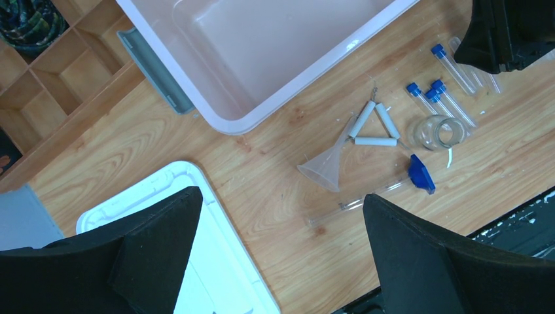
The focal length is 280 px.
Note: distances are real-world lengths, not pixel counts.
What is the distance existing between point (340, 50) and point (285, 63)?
0.517 feet

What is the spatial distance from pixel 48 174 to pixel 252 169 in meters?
0.33

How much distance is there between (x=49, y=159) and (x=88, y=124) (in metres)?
0.09

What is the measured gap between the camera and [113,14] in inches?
15.28

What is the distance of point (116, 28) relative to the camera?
0.41m

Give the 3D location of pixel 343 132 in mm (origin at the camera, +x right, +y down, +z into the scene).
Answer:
(84, -38, 386)

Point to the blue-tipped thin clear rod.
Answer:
(354,204)

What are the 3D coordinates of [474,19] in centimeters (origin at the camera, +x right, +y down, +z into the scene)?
(20.5, -15.0, 29.8)

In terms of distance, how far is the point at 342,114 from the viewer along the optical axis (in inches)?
15.55

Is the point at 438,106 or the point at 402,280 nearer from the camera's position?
the point at 402,280

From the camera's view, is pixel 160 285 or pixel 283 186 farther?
pixel 283 186

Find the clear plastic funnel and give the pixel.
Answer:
(325,169)

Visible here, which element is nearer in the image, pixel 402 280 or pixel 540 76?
pixel 402 280

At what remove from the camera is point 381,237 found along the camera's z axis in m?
0.12

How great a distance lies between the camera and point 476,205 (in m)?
0.39

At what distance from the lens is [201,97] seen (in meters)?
0.26

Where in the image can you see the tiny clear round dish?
(439, 132)

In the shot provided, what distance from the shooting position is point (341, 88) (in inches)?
15.43

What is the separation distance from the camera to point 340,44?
0.25 metres

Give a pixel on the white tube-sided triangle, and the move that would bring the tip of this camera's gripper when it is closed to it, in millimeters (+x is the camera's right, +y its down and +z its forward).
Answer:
[375, 127], offset (130, -63, 243)

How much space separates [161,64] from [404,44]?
309 millimetres
